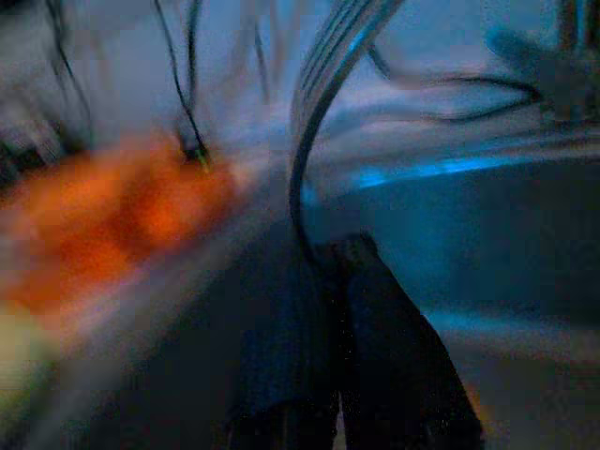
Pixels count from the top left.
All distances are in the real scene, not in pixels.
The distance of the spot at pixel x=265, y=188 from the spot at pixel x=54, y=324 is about 19.3cm.
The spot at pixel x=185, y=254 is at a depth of 28.5cm.
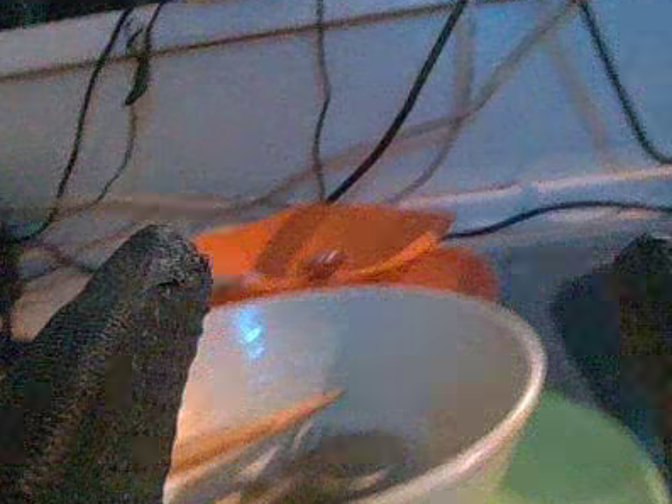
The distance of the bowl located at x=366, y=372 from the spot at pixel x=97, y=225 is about 44.0cm.
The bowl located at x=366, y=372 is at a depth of 28.2cm.
